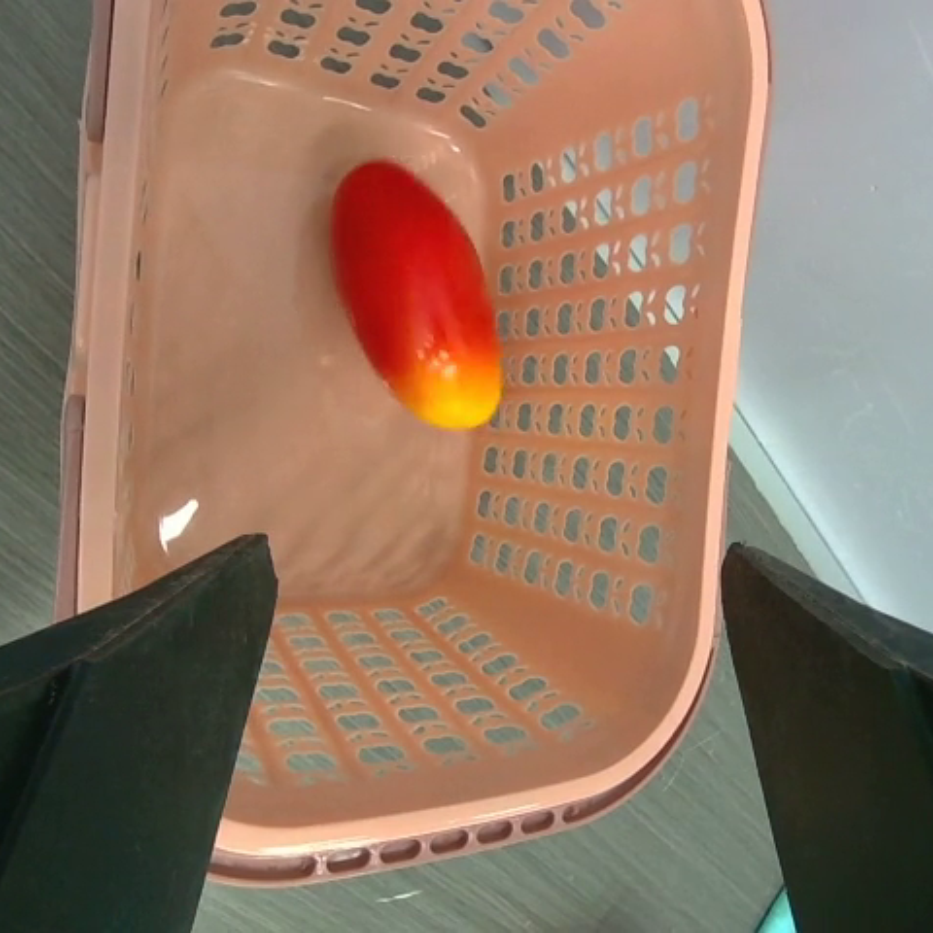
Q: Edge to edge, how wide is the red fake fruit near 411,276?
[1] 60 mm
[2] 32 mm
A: [1] 60 mm
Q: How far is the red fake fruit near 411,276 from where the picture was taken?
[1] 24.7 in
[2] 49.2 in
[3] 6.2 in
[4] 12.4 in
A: [4] 12.4 in
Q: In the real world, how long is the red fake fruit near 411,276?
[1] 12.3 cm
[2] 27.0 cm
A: [1] 12.3 cm
